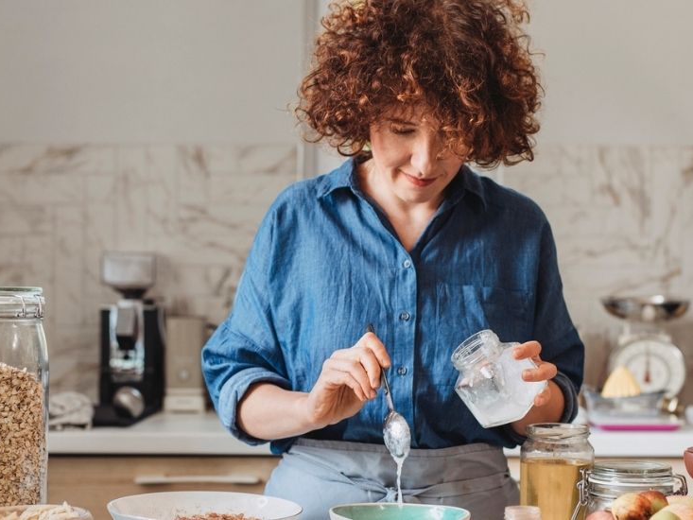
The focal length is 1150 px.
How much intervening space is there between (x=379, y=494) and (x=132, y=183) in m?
2.03

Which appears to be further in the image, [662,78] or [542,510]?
[662,78]

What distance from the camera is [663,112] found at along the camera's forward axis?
3.41 meters

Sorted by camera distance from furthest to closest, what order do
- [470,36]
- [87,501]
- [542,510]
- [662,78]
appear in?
[662,78] > [87,501] > [470,36] > [542,510]

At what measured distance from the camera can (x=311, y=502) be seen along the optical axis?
1664 mm

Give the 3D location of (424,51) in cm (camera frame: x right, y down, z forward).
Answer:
(11, -29, 161)

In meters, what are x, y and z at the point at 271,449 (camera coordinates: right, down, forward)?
(-0.12, 0.30, 1.81)

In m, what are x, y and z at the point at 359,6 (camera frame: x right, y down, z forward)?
(0.02, -0.37, 1.68)

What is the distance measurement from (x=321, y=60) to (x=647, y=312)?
1.75m

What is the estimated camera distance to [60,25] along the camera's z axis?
3.48 metres

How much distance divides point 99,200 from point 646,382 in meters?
1.68

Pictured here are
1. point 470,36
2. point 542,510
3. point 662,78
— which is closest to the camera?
point 542,510

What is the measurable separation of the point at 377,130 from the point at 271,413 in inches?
17.0

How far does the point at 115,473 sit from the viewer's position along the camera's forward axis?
284 cm

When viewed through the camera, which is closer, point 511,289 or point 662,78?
point 511,289

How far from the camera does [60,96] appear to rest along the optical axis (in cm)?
347

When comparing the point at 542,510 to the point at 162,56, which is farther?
the point at 162,56

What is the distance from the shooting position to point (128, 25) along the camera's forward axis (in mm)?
3475

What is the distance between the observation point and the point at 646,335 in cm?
318

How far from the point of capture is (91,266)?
3.46 meters

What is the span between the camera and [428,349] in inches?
67.1

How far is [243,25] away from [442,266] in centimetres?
192

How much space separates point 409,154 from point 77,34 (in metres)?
2.12
